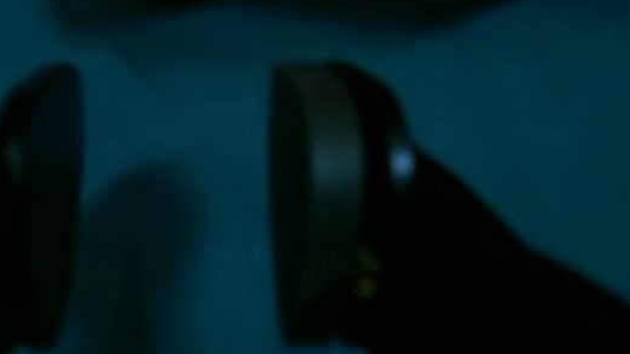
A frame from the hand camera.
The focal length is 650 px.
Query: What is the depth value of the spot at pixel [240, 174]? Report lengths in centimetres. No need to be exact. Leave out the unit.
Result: 15
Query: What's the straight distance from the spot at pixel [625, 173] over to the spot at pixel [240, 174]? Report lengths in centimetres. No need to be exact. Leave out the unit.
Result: 7
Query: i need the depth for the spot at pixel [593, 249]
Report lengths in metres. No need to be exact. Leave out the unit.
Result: 0.13
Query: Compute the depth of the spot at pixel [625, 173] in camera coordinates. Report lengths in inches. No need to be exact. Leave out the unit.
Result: 5
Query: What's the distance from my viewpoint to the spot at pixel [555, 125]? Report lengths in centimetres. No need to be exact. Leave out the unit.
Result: 13
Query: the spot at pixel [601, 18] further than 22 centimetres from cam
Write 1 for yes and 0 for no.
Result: 0
